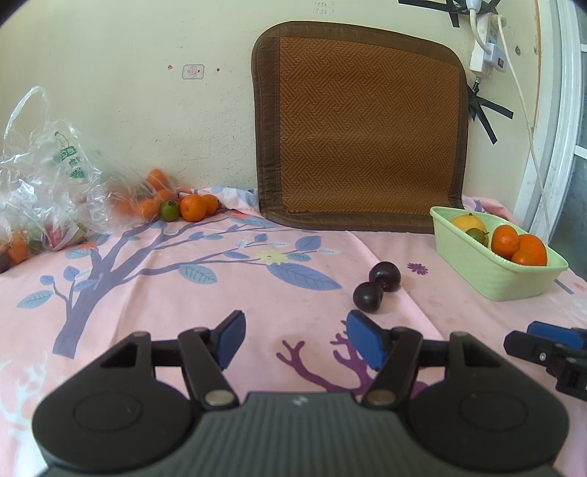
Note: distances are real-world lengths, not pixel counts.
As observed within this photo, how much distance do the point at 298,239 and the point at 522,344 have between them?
0.844ft

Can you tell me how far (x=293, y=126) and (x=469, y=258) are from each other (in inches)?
11.83

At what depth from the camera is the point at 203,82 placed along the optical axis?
33.1 cm

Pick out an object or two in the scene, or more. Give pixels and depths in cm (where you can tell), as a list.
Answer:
- brown woven cushion (360, 128): 38.9 cm
- clear plastic bag (48, 184)
- white cable (525, 110)
- green fruit (170, 210): 33.4 cm
- basket (488, 281): 23.2 cm

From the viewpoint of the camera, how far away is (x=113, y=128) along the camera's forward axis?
330 mm

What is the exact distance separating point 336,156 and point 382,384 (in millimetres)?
392

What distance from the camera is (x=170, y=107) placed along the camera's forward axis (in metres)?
0.34

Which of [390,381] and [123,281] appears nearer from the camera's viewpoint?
[390,381]

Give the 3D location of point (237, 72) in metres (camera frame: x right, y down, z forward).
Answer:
(-0.092, -0.266, 0.332)

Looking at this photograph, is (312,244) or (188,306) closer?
(188,306)

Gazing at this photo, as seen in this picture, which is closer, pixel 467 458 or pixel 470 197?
pixel 467 458

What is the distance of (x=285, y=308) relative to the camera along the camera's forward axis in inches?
8.23

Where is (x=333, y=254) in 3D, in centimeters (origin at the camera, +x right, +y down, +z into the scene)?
(3.7, 0.2, 29.6)

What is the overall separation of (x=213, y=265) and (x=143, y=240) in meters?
0.10

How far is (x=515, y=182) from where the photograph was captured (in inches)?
19.78

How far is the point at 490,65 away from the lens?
0.32 metres

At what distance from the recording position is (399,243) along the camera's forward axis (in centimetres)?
33.9

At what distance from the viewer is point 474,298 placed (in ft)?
0.78
